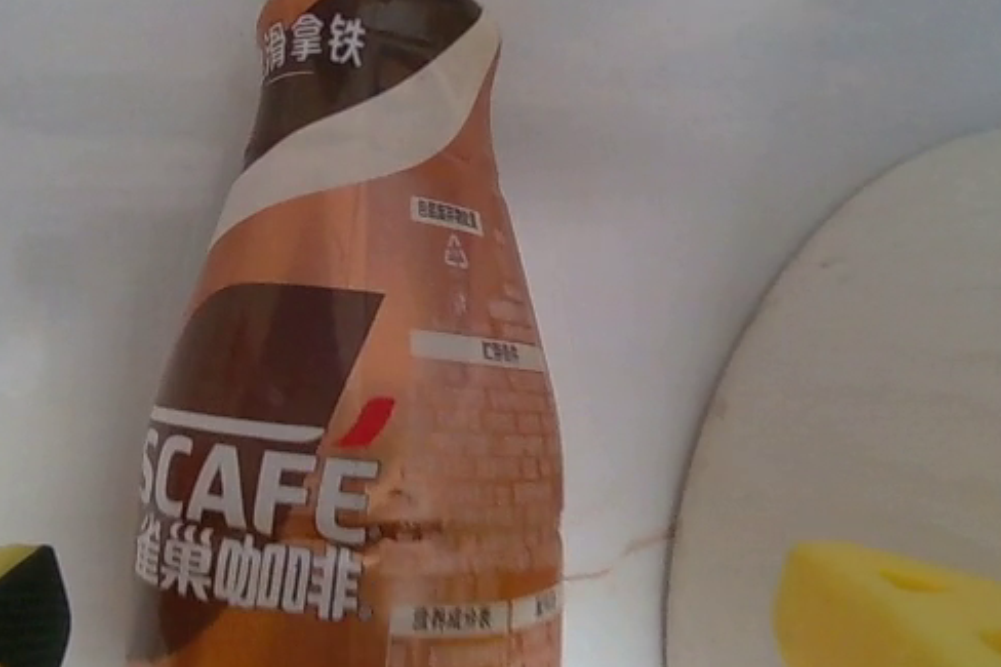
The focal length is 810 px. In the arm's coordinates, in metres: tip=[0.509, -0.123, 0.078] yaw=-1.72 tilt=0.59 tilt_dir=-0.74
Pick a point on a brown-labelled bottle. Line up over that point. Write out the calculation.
Brown-labelled bottle: pixel (364, 409)
Spot straight below the gripper: (418, 584)
Error right in the image ≈ -0.006 m
Error up in the image ≈ 0.021 m
Image right, in the arm's axes = (cos(yaw), sin(yaw)) = (cos(-1.72), sin(-1.72)) = (-0.149, -0.989)
Image up, in the arm's axes = (-sin(yaw), cos(yaw)) = (0.989, -0.149)
Move = error right · image right + error up · image up = -0.006 · (-0.149, -0.989) + 0.021 · (0.989, -0.149) = (0.022, 0.003) m
Target = tip + move = (0.509, -0.123) + (0.022, 0.003) = (0.531, -0.120) m
Distance to move = √(0.022² + 0.003²) = 0.022 m
Lined up already (within 0.02 m)? 0.022 ≥ 0.02, so no
